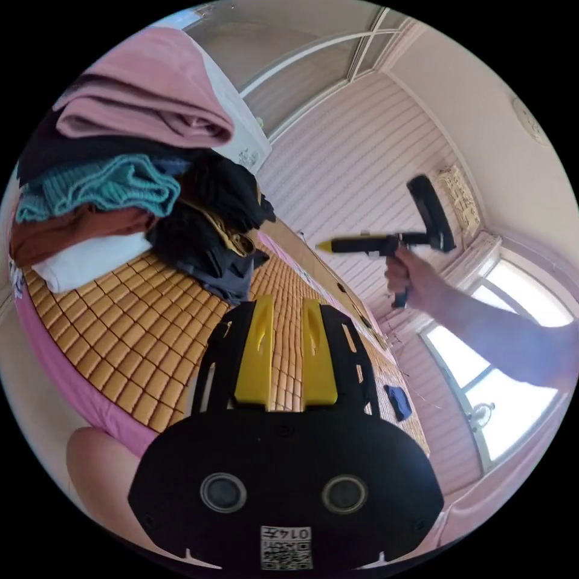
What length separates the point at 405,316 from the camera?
2.176 meters

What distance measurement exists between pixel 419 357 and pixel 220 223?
2.493 m

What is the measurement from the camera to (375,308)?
2.434m

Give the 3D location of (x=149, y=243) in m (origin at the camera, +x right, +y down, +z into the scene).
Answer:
(-0.296, -0.100, 0.280)

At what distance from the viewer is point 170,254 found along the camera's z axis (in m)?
0.310

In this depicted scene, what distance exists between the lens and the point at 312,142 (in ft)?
5.206

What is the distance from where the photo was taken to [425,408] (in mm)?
1146

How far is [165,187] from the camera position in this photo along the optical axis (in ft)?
0.629

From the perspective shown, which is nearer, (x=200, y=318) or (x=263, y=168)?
(x=200, y=318)

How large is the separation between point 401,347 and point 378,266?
1.182m

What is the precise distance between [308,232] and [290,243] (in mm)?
760

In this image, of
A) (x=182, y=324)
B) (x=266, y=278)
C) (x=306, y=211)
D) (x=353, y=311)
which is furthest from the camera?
(x=306, y=211)

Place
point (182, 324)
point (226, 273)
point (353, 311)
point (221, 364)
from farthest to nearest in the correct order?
1. point (353, 311)
2. point (226, 273)
3. point (182, 324)
4. point (221, 364)

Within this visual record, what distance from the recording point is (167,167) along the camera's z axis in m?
0.177

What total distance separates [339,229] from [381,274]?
86.2cm

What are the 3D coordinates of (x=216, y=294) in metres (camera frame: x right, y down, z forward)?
(-0.184, 0.012, 0.402)

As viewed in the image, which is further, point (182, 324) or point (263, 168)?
point (263, 168)

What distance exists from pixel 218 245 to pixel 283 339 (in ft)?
1.051

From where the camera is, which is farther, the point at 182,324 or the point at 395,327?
the point at 395,327

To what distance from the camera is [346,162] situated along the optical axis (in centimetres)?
165.7

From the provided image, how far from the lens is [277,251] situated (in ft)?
3.366

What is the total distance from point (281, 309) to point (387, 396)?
834 millimetres

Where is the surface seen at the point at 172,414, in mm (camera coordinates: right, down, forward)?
(-172, 180, 170)
